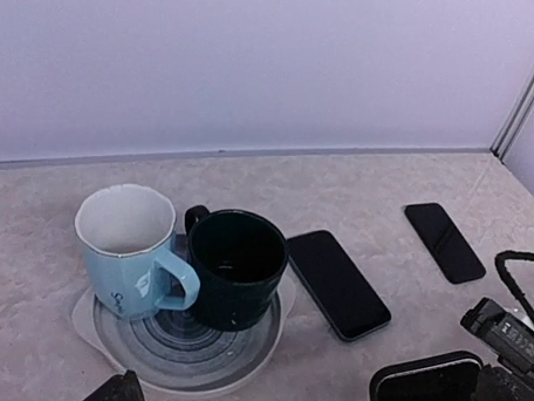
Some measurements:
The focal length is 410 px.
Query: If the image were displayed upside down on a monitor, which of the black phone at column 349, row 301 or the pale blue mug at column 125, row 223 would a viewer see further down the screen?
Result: The pale blue mug.
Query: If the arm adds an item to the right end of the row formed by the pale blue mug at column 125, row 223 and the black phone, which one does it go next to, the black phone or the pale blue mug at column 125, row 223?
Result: The black phone.
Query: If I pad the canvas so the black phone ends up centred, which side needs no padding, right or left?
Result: Left.
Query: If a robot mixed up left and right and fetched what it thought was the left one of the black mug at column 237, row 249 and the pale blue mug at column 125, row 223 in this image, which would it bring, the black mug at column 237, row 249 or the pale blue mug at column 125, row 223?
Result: The black mug.
